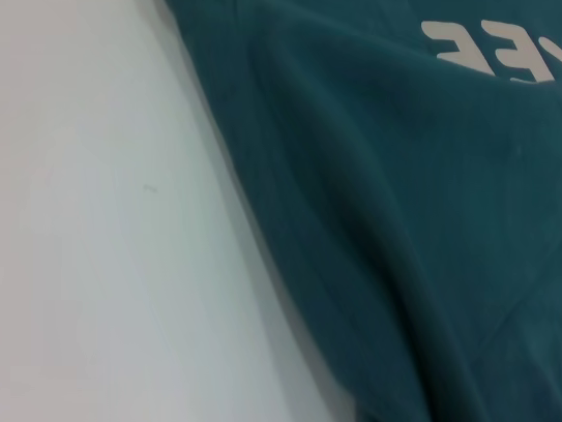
the spot at pixel (235, 120) z distance from camera ... 24 cm
lens-to-spot at pixel (138, 213) distance ... 21 cm
measured distance the spot at pixel (167, 17) to the spot at pixel (550, 36) ... 21 cm
